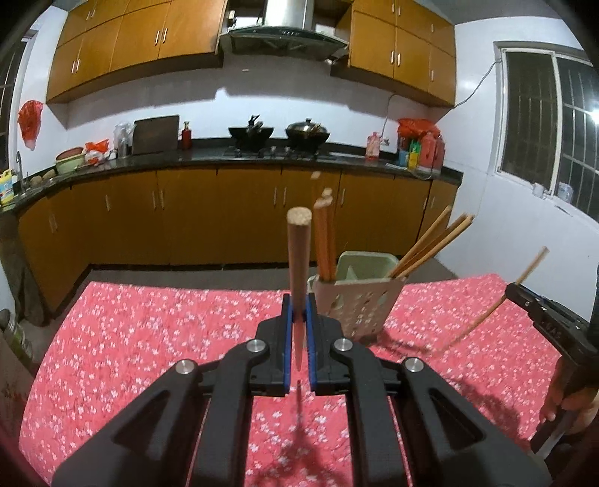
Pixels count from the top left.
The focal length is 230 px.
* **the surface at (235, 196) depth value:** 134 cm.
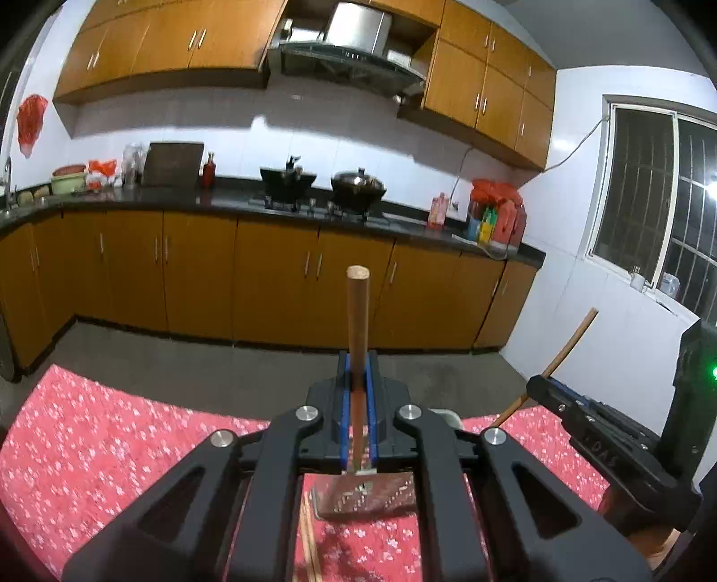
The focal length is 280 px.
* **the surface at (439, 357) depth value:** 181 cm.
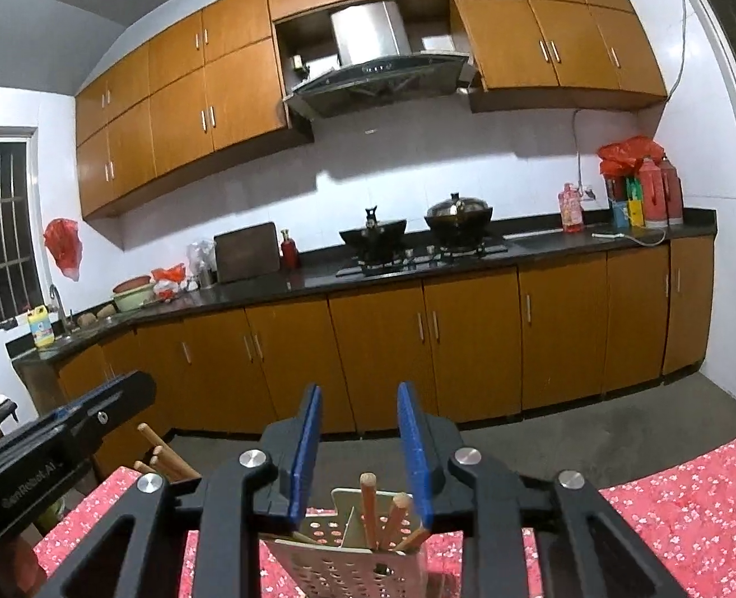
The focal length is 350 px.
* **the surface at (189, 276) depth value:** 206 cm.
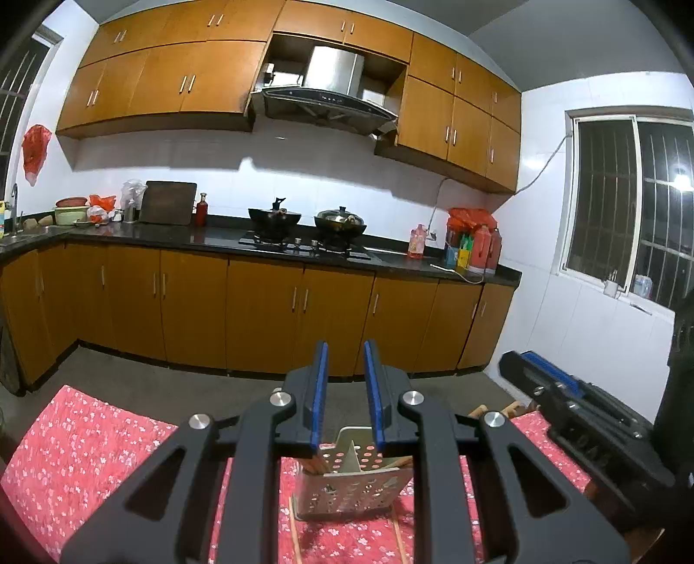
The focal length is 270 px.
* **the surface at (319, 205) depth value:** 182 cm.
